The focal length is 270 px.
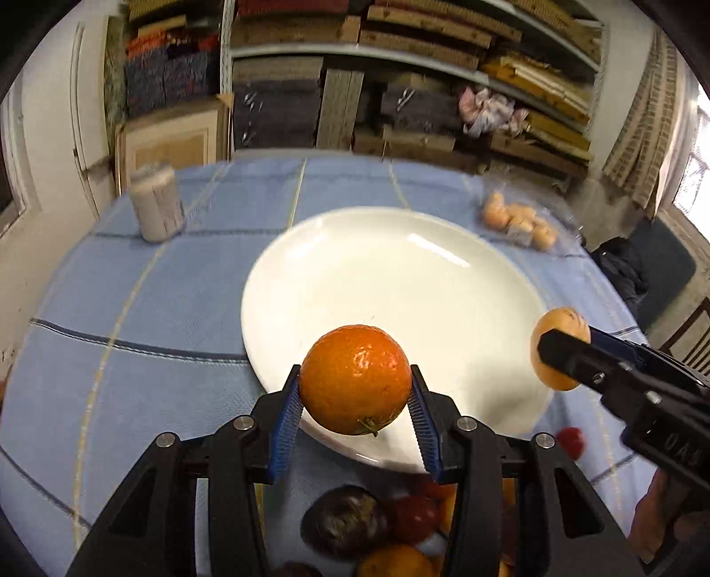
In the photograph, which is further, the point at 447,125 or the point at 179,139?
the point at 447,125

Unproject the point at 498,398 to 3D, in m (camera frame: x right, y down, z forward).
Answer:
(0.106, 0.072, 0.175)

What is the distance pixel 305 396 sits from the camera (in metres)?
0.10

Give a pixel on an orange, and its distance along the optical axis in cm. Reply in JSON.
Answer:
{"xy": [355, 380], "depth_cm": 9.1}

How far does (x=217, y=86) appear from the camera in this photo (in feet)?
2.67

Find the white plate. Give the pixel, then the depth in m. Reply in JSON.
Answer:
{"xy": [311, 275], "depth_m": 0.237}

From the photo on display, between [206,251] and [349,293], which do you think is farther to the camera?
[206,251]

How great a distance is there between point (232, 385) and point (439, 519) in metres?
0.16

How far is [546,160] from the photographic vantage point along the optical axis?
0.99 metres

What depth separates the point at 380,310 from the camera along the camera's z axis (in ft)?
0.75

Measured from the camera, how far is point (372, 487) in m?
0.14

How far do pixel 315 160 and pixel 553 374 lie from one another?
1.612 ft

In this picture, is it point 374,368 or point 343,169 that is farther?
point 343,169

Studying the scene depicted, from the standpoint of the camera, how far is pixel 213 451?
0.196 ft

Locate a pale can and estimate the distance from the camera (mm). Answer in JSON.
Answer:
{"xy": [155, 209], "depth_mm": 236}

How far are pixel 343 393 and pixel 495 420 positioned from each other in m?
0.13

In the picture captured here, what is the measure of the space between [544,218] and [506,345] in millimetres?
275

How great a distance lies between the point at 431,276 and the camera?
26.5 centimetres

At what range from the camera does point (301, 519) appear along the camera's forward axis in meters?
0.12

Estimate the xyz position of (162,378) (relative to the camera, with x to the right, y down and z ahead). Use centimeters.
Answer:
(-14.7, 5.8, 16.3)
